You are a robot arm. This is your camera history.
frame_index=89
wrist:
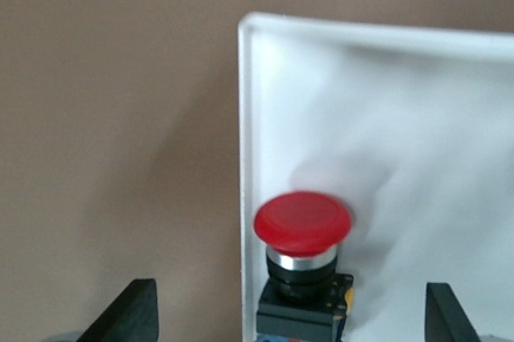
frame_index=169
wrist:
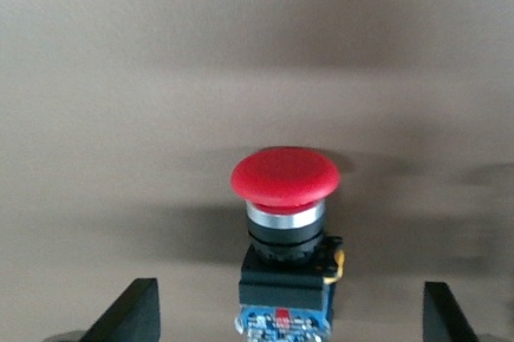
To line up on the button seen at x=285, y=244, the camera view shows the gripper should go up.
